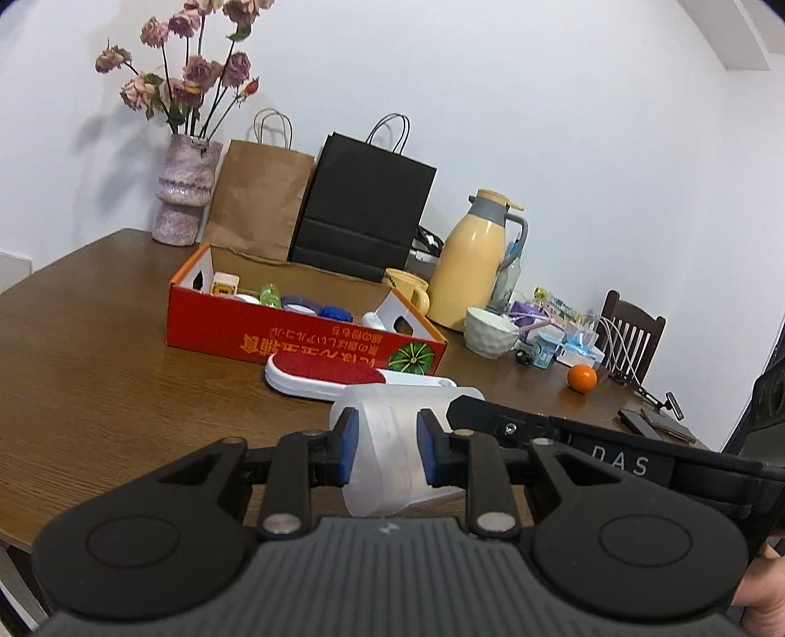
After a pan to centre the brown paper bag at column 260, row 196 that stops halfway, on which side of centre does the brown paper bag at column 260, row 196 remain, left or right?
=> left
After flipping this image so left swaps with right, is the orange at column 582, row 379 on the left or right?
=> left
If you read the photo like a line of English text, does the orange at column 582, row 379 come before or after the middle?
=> after
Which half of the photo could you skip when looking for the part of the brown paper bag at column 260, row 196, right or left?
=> right
